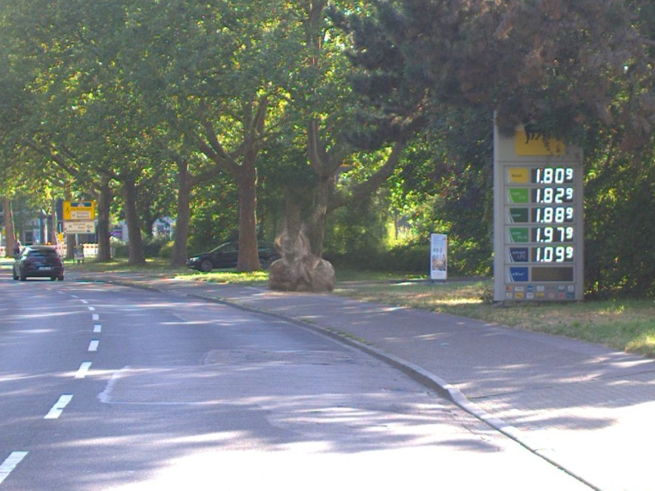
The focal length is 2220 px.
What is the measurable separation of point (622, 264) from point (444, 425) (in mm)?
27693

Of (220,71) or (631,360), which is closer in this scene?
(631,360)

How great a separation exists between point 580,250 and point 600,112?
293 centimetres

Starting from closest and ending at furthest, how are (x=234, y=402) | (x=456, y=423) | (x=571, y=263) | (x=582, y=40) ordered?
(x=456, y=423) → (x=234, y=402) → (x=582, y=40) → (x=571, y=263)

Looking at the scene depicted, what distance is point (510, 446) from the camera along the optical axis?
1704cm

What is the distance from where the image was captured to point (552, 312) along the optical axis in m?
38.7

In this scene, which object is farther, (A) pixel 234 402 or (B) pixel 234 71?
(B) pixel 234 71

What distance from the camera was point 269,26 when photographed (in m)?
75.4

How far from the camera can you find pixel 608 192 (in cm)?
4542

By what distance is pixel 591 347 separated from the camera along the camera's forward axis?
2884cm

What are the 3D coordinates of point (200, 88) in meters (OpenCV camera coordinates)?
(-4.29, -5.25, 74.81)

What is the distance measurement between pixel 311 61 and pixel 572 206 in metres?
29.8

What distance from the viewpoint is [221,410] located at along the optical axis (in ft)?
64.6

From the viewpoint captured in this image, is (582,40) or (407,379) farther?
(582,40)

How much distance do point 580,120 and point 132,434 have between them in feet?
89.3

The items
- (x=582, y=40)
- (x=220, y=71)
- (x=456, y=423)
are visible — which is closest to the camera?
(x=456, y=423)

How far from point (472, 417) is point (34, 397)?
4415 millimetres

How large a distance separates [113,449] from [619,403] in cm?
664

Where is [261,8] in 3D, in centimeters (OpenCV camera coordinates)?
(-224, -801, 7563)

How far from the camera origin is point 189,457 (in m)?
15.7

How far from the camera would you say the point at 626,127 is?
43.4 metres

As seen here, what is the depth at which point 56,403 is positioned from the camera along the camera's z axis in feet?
66.1

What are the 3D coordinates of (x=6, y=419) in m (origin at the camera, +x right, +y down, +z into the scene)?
(-2.70, 1.46, 18.70)
